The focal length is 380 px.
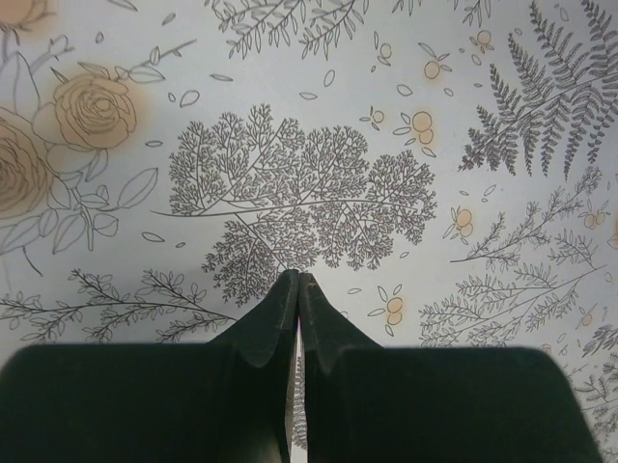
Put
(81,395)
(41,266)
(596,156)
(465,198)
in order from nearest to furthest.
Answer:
1. (81,395)
2. (41,266)
3. (465,198)
4. (596,156)

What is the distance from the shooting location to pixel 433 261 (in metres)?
0.207

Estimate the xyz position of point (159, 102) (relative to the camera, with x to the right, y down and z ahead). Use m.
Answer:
(-0.054, -0.050, 0.143)

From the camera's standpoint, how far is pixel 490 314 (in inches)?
9.19

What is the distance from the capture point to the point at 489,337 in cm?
23.8

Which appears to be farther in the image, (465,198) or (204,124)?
(465,198)

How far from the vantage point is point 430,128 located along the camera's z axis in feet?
0.612

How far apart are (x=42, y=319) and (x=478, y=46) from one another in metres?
0.230

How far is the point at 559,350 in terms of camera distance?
0.267 m

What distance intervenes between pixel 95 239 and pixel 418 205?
0.150m

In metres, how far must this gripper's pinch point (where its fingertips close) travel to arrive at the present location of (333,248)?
0.040

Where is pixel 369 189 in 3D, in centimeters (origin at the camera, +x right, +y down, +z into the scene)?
(3.3, -2.2, 18.3)

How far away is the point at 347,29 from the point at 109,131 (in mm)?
105

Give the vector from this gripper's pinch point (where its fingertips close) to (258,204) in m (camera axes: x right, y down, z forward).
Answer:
(-0.017, -0.031, 0.016)

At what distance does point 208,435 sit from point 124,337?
5.87 inches

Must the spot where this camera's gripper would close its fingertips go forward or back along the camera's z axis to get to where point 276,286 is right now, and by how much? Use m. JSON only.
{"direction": "back", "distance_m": 0.025}

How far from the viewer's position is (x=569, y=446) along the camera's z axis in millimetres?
29

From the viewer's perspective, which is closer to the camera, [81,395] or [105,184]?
[81,395]

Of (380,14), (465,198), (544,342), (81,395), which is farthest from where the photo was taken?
(544,342)

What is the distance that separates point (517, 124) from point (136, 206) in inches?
7.76

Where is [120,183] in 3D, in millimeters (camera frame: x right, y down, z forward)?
(-70, -20, 145)

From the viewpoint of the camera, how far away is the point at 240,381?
0.125 ft

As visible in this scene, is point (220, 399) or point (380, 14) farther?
point (380, 14)

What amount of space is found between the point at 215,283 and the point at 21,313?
0.244ft

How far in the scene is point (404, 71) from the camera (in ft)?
0.572

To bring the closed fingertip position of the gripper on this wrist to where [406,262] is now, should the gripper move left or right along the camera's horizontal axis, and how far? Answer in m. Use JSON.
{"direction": "right", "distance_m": 0.057}

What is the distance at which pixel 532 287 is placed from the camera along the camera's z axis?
24.1 centimetres
